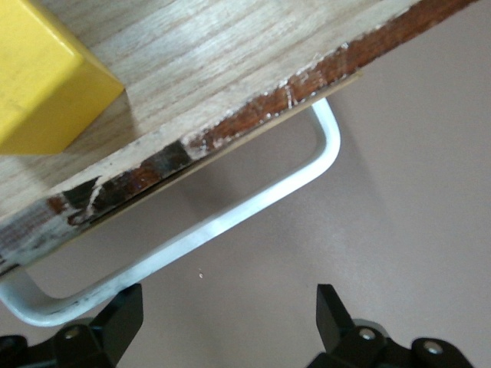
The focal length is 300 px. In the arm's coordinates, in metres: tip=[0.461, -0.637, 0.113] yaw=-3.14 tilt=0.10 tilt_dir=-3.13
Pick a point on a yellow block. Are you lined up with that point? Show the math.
Yellow block: at (42, 84)
Where the gripper would land: (225, 240)
Gap right in the image ~ -0.061 m
Gap up in the image ~ 0.103 m
Image right, in the arm's axes = (cos(yaw), sin(yaw)) = (cos(-3.14), sin(-3.14)) = (-1.000, -0.002)
Image up, in the arm's axes = (-sin(yaw), cos(yaw)) = (0.002, -1.000)
Move = gap right * image right + gap up * image up = -0.061 * (-1.000, -0.002) + 0.103 * (0.002, -1.000) = (0.061, -0.103) m
Goal = tip + move = (0.461, -0.637) + (0.061, -0.103) = (0.522, -0.740) m
Length of the move = sqrt(0.061**2 + (-0.103)**2) = 0.120 m
Lined up (within 0.02 m)? 0.120 >= 0.02, so no
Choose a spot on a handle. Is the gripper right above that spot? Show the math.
Handle: at (206, 230)
Where the gripper would land: (225, 240)
Gap right in the image ~ -0.010 m
Gap up in the image ~ 0.045 m
Image right, in the arm's axes = (cos(yaw), sin(yaw)) = (cos(-3.14), sin(-3.14)) = (-1.000, -0.002)
Image up, in the arm's axes = (-sin(yaw), cos(yaw)) = (0.002, -1.000)
Move = gap right * image right + gap up * image up = -0.010 * (-1.000, -0.002) + 0.045 * (0.002, -1.000) = (0.010, -0.045) m
Goal = tip + move = (0.461, -0.637) + (0.010, -0.045) = (0.471, -0.682) m
Length of the move = sqrt(0.010**2 + (-0.045)**2) = 0.046 m
Lined up (within 0.02 m)? 0.046 >= 0.02, so no
